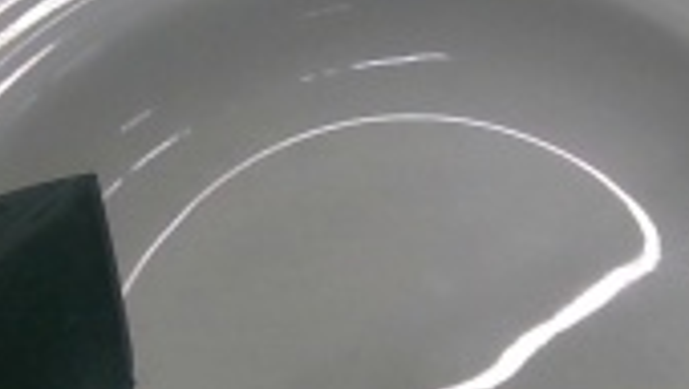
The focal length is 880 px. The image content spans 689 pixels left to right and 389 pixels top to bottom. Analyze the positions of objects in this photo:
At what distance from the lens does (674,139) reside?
16.2cm

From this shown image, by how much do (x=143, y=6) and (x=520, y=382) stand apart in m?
0.09

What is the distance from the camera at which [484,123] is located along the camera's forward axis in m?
0.17

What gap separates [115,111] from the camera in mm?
159

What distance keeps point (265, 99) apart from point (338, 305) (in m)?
0.04

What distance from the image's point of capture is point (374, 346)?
149mm

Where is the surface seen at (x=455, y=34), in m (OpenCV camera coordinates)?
(0.022, -0.030, 0.170)

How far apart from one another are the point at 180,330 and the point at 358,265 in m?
0.03

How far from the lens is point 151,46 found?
0.529 feet

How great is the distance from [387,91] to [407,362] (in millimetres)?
53

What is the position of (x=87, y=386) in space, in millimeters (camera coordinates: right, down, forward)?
(-23, 18, 83)

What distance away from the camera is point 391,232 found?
0.523 feet

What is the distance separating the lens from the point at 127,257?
0.15 m

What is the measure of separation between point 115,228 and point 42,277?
79 mm

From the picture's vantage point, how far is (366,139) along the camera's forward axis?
168 mm

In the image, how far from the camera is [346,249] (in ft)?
0.52

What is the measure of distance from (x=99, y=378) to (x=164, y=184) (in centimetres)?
7.8

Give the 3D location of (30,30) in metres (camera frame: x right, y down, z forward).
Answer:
(-0.049, -0.026, 0.156)
